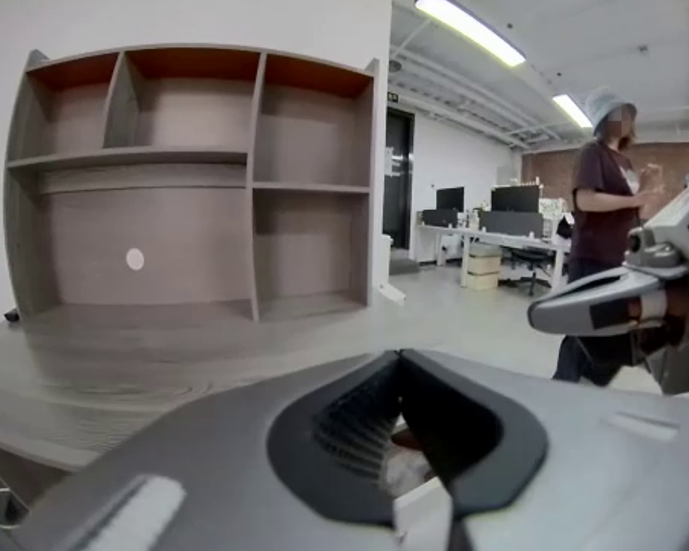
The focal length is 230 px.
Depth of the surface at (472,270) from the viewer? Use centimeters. about 270.6 centimeters
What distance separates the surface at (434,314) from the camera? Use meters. about 2.145 meters
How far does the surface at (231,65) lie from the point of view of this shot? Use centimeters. about 36.3 centimeters
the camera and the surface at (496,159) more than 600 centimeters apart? no
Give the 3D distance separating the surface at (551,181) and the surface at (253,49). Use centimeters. about 558.8 centimeters
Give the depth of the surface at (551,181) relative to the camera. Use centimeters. about 334.0 centimeters
